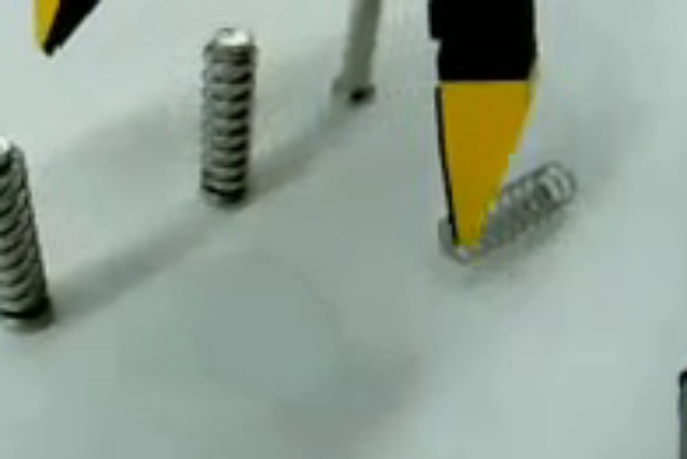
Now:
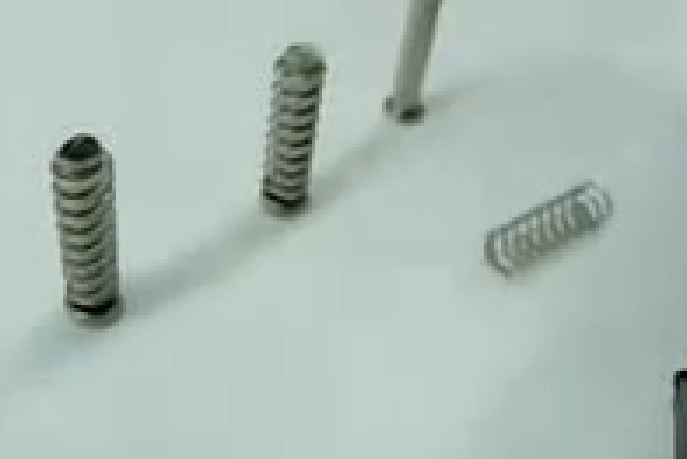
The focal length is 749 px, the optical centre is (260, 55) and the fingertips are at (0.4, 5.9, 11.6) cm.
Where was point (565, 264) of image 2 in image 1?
[527, 251]
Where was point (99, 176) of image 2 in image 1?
[11, 177]
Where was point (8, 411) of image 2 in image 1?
out of view
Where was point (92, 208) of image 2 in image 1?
[8, 210]
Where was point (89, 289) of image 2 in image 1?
[14, 294]
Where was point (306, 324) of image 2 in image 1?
[248, 322]
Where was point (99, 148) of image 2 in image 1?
[10, 151]
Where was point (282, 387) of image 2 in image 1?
[223, 390]
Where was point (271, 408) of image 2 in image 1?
[212, 413]
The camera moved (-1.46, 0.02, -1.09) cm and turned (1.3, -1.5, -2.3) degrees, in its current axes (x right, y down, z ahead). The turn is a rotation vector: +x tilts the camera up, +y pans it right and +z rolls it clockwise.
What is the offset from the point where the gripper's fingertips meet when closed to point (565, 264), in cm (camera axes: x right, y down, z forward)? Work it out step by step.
Same point in image 1: (527, 251)
Lens distortion: too large to triangulate
Depth ≈ 23.2 cm
Right of the camera ≈ 10.4 cm
Down from the camera ≈ 7.1 cm
From the fingertips = (right, down, depth) - fingertips = (10.4, 7.1, 23.2) - (0.4, 5.9, 11.6) = (10.0, 1.2, 11.6) cm
Is that point where the fingertips would close? no
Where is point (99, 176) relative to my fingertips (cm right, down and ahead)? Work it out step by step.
Same point in image 1: (11, 177)
Lens distortion: too large to triangulate
Depth ≈ 17.7 cm
Right of the camera ≈ -3.9 cm
Down from the camera ≈ 3.0 cm
From the fingertips = (right, down, depth) - fingertips = (-3.9, 3.0, 17.7) - (0.4, 5.9, 11.6) = (-4.3, -2.9, 6.1) cm
Is that point where the fingertips would close? no
